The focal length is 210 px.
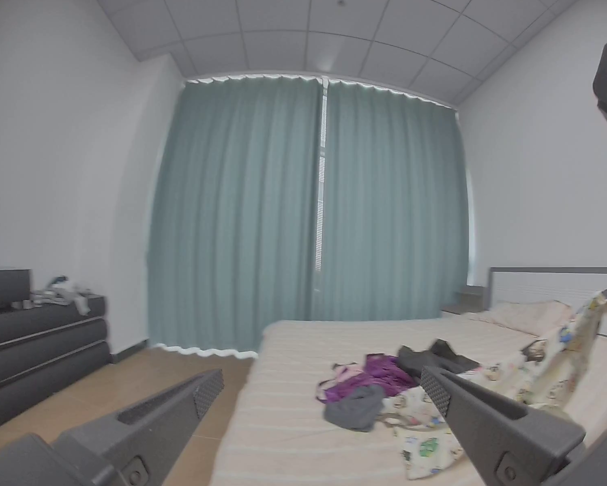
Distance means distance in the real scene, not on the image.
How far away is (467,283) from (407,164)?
1447mm

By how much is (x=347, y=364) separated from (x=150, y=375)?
150.2 cm

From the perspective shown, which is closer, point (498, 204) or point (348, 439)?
point (348, 439)

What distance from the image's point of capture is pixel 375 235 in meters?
1.877

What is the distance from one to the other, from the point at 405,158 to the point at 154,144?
251.9 centimetres

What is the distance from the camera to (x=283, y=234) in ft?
6.074

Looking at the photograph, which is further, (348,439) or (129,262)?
(129,262)

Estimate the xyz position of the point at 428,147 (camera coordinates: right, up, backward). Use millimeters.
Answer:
(1358, 1099, -2013)

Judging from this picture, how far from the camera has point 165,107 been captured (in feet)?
5.952

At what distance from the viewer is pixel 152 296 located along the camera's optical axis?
1746 mm

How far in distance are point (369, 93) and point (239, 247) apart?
2.181 m

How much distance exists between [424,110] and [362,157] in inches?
46.02

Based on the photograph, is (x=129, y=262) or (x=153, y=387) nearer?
(x=153, y=387)

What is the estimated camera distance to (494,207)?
5.245 ft

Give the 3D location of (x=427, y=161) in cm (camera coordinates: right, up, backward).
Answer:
(130.7, 91.6, -199.0)

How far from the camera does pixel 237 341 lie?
1.759 m

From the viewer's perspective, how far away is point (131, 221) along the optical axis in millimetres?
1568

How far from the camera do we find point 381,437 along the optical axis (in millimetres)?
338

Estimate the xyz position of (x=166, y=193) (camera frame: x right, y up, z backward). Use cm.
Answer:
(-133.9, 50.6, -186.6)

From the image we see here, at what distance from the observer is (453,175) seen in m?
1.992

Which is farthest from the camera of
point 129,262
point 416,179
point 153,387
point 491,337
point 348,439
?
point 416,179

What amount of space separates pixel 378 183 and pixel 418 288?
1100mm

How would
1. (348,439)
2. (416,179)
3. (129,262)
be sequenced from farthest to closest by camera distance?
(416,179), (129,262), (348,439)
